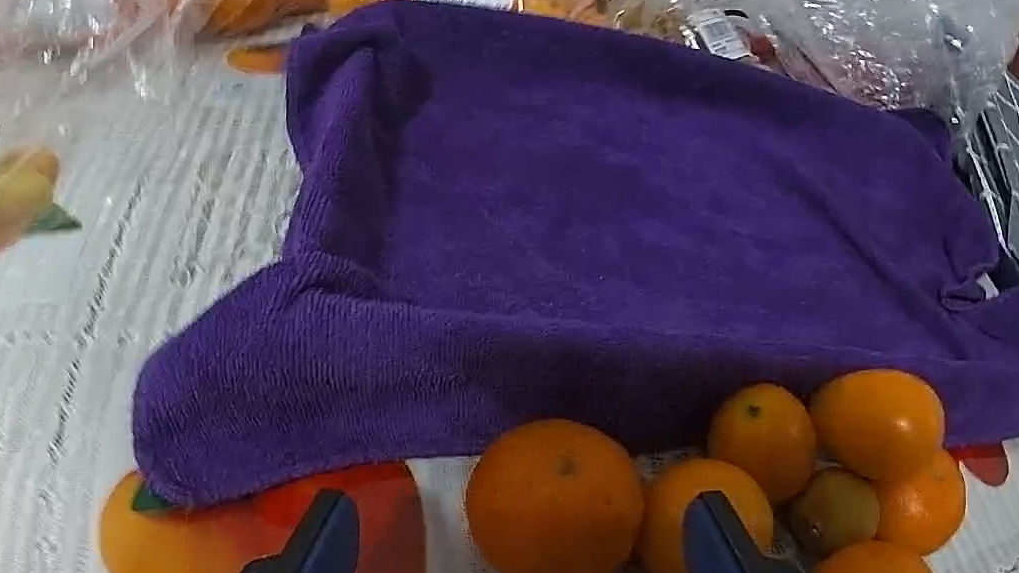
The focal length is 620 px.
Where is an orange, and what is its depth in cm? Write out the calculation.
Position in the image: (552, 495)
Edges: (465, 507), (643, 507)
Apparent size = 643 - 465 = 178 px
Real size ≈ 4.0 cm
Distance from the camera = focal length × real size / apparent size = 620 × 4.0 / 178 = 13.9 cm
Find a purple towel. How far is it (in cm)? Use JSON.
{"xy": [608, 229], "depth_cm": 22.8}
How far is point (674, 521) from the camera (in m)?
0.14
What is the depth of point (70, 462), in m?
0.13
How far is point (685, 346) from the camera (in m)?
0.15
